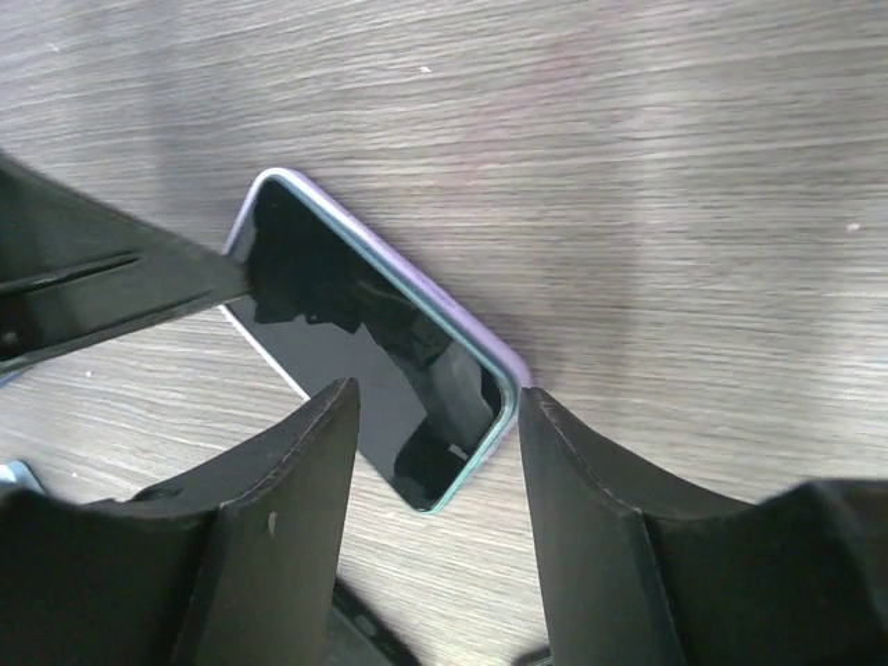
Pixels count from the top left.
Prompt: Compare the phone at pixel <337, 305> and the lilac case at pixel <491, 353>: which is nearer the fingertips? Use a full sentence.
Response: Given the phone at pixel <337, 305> and the lilac case at pixel <491, 353>, the closer one to the gripper is the lilac case.

